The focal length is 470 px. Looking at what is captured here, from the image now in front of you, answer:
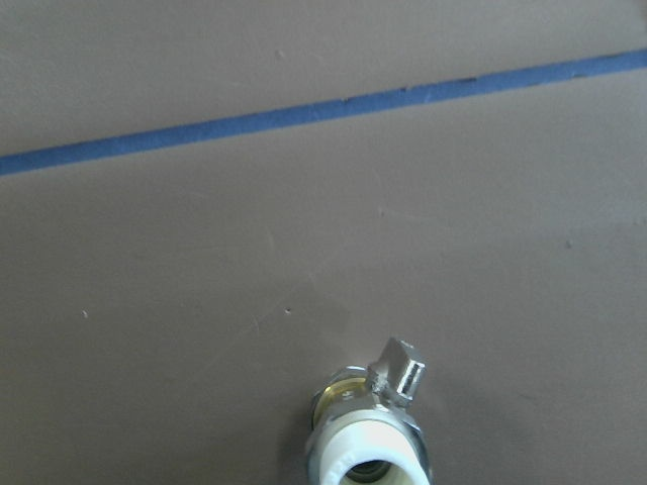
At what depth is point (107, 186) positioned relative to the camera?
0.240 metres

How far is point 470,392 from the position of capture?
23.7 centimetres

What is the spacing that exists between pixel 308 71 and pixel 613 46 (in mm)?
158

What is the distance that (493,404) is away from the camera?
0.777 feet

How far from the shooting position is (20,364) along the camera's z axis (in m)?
0.238

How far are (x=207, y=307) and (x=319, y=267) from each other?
0.198 feet

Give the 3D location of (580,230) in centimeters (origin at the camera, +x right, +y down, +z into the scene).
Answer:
(13.1, -0.7, 23.9)

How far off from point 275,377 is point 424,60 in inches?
7.06

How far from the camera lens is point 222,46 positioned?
243 mm

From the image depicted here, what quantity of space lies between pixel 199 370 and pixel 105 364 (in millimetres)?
48

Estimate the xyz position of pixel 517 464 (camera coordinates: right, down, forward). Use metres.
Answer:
(0.097, 0.110, 0.236)

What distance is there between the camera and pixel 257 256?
239 millimetres

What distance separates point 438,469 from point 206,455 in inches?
4.58

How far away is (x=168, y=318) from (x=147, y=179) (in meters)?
0.072

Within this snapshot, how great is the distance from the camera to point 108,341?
0.238 meters

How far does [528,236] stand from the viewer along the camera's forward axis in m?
0.239

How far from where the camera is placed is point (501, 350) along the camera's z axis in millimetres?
238

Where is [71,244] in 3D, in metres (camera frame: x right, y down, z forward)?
(-0.129, -0.001, 0.240)
